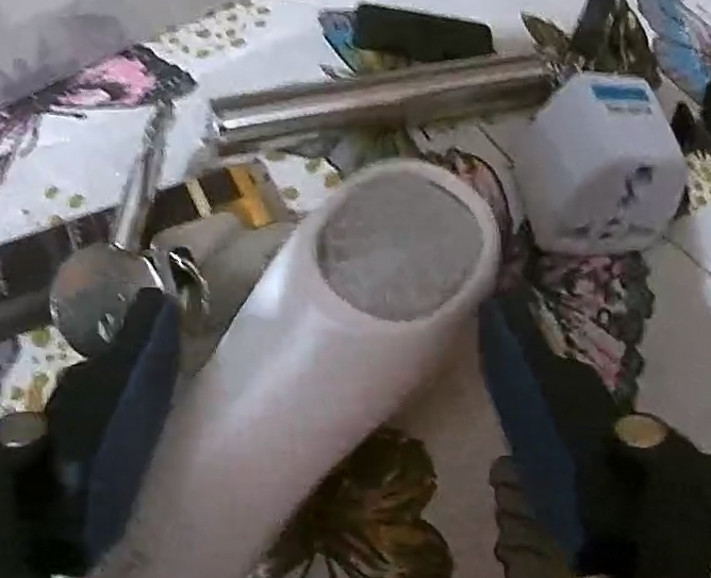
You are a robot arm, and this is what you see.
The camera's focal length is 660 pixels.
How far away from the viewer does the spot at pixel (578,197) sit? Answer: Around 14.4 cm
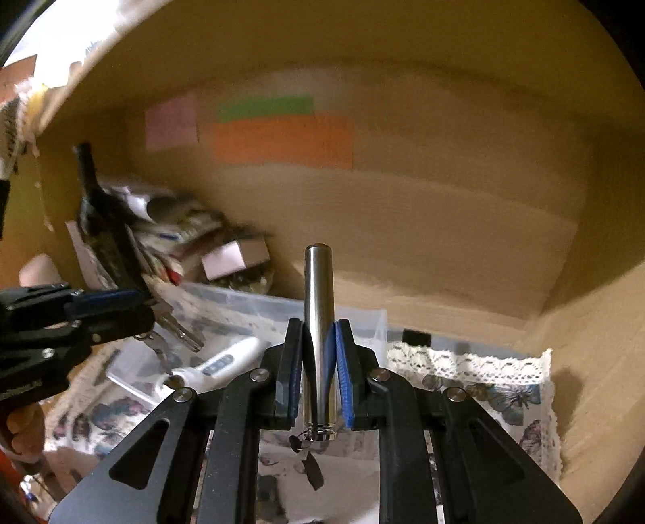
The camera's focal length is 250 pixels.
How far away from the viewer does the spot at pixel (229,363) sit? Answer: Around 25.3 cm
